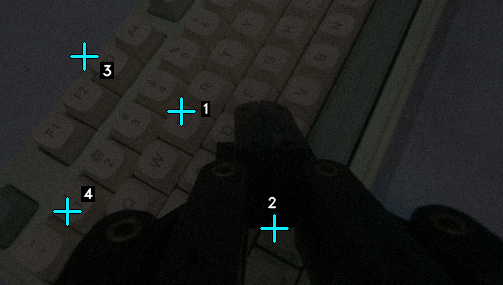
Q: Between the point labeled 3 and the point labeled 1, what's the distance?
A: Taking depth into account, the point labeled 3 and the point labeled 1 are 11.3 centimetres apart.
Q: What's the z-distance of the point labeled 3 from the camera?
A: The point labeled 3 lies at roughly 18.6 centimetres from the camera.
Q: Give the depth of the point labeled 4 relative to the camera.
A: The point labeled 4 appears at a camera distance of 10.5 centimetres.
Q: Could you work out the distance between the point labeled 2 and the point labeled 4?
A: The 3D distance between the point labeled 2 and the point labeled 4 comes to 7.7 centimetres.
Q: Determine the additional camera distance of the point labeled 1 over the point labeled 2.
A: The front-to-back separation from the point labeled 2 back to the point labeled 1 is 2.7 centimetres.
